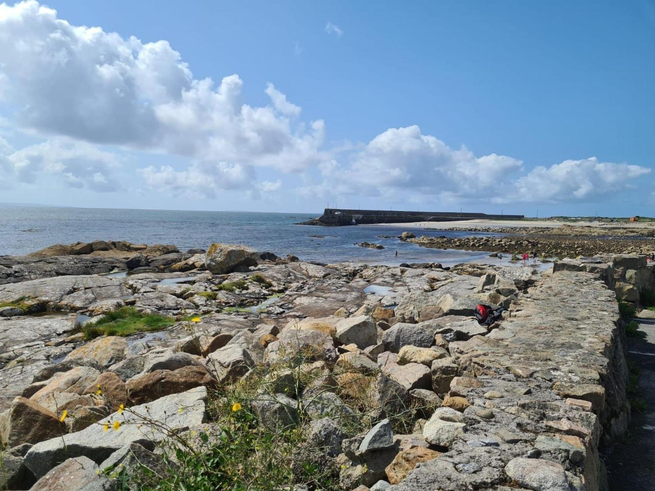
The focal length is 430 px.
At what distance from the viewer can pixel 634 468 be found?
4.83 meters

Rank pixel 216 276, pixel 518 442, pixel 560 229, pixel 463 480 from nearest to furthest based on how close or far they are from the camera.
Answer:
1. pixel 463 480
2. pixel 518 442
3. pixel 216 276
4. pixel 560 229

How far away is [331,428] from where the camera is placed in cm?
348

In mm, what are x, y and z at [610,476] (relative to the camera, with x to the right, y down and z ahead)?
(3097, 2531, 4672)

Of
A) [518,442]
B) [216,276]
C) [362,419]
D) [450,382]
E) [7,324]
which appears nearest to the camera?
[518,442]

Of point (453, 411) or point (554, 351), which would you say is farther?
point (554, 351)

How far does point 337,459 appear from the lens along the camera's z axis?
340 centimetres

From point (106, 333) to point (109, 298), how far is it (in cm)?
528

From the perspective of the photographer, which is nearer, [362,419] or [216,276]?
[362,419]

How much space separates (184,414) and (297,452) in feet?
4.47

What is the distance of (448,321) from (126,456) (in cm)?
598

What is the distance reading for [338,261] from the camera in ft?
110

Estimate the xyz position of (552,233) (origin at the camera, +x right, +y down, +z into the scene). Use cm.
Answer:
(3679, -190, 6988)

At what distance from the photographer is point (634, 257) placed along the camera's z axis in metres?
15.0

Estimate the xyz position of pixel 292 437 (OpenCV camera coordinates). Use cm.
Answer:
(-28, 156, 348)

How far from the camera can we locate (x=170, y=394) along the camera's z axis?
4.85 meters

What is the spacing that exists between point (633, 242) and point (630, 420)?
51153mm

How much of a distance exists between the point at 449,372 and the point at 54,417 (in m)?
4.40

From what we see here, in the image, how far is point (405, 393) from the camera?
448 centimetres

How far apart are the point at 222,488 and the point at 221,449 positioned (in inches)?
11.6

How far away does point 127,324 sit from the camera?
45.8 feet

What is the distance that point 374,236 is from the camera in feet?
218

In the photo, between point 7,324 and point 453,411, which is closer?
point 453,411
